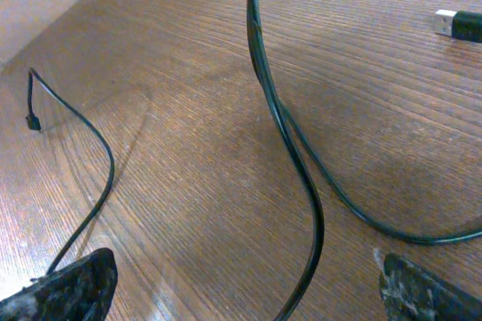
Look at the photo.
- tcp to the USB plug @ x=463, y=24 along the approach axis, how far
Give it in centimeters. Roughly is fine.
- About 11 cm.
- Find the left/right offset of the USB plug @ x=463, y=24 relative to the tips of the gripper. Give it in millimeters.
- About 118 mm to the right, I think.
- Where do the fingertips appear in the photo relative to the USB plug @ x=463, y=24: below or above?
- The fingertips appear below the USB plug @ x=463, y=24 in the photo.
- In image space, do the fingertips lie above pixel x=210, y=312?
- Yes.
